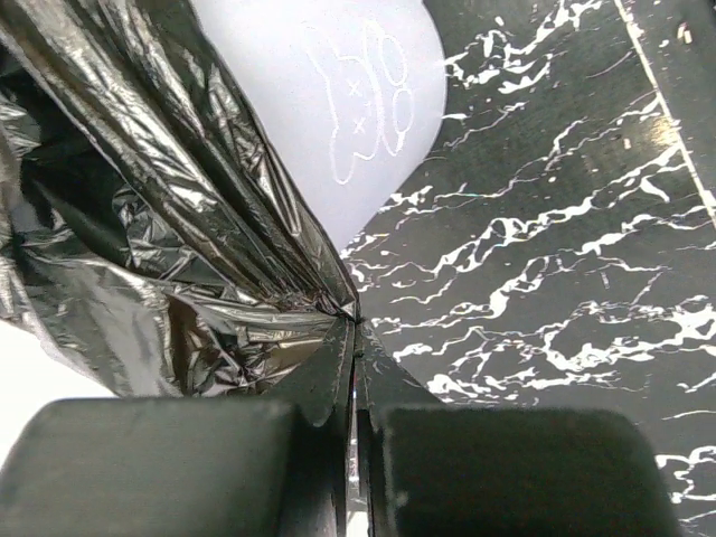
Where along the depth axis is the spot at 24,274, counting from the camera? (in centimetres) 19.6
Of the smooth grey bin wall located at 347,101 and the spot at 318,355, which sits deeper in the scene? smooth grey bin wall located at 347,101
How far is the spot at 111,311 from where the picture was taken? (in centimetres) 20.9
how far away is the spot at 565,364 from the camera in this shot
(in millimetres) 415
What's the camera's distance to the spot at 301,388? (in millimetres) 86
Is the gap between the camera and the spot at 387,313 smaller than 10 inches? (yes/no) No
